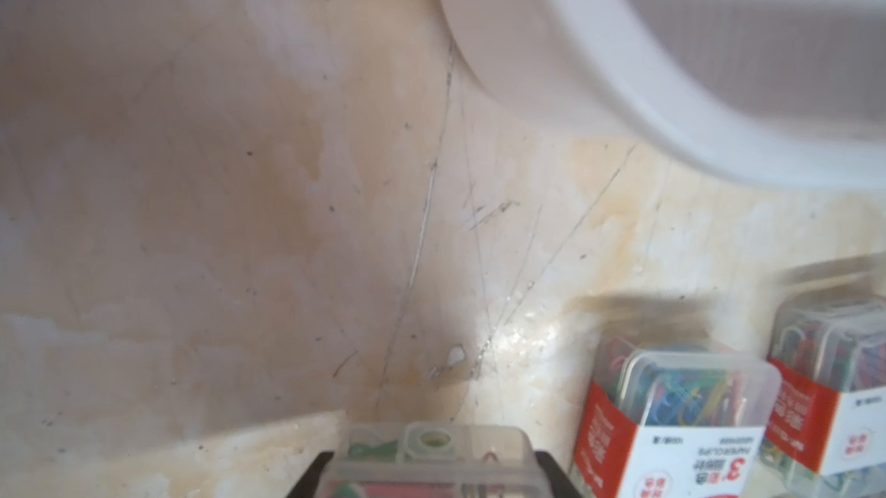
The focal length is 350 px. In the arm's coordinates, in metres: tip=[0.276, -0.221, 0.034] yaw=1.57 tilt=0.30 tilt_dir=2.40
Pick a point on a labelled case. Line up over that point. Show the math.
Labelled case: at (700, 384)
Going straight down, the gripper lands at: (416, 411)
Offset right in the image ≈ 0.084 m
Offset up in the image ≈ 0.014 m
Image right, in the arm's axes = (cos(yaw), sin(yaw)) = (cos(1.57), sin(1.57)) = (0.001, 1.000)
Image up, in the arm's axes = (-sin(yaw), cos(yaw)) = (-1.000, 0.001)
Move = offset right * image right + offset up * image up = 0.084 * (0.001, 1.000) + 0.014 * (-1.000, 0.001) = (-0.014, 0.084) m
Target = tip + move = (0.276, -0.221) + (-0.014, 0.084) = (0.262, -0.137) m
Length of the move = sqrt((-0.014)^2 + 0.084^2) = 0.085 m
Lined up before the move (within 0.02 m)? 0.085 >= 0.02, so no
